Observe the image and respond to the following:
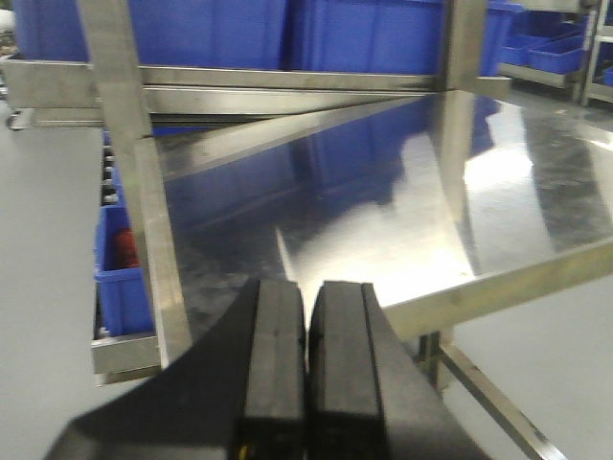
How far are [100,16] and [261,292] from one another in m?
0.59

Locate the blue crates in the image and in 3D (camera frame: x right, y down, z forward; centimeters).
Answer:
(383, 33), at (15.3, -30.4, 81.9)

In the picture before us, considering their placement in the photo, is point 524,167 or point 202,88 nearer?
point 524,167

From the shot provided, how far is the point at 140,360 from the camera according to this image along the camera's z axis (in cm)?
101.4

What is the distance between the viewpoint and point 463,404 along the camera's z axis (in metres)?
1.23

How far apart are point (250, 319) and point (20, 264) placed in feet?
7.10

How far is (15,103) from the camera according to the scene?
0.67m

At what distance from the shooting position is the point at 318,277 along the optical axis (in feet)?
1.22

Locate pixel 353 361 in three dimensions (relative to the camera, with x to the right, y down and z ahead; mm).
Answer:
(11, 28, 86)

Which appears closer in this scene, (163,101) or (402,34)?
(163,101)

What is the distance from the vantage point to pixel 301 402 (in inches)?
3.03

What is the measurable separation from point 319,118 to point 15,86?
44.3cm

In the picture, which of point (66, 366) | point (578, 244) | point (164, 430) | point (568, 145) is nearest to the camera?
point (164, 430)

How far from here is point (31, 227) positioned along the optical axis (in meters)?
2.24

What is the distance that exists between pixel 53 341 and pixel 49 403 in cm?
27.1

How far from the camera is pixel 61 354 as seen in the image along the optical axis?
4.801ft

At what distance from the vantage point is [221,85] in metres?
0.74

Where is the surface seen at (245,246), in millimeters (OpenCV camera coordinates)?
(-43, 33, 416)
